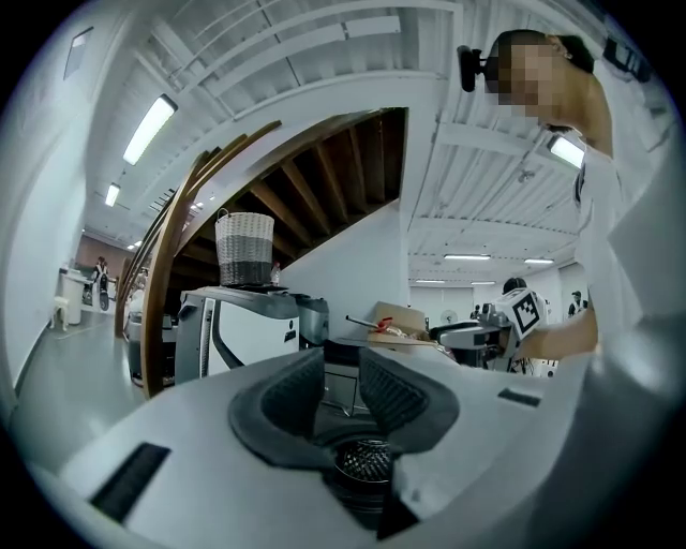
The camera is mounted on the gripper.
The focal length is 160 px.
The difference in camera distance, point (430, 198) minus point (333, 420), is one hundred seventy-three centimetres.
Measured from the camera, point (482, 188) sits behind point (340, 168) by thirty-four centimetres.
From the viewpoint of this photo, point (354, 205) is one hundred eighty-eight centimetres away.
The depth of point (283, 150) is ninety-one centimetres.
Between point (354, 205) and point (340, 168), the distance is sixty centimetres.
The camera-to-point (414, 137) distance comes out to one hundred three centimetres.
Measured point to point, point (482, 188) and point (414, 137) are one hundred forty-nine centimetres apart.
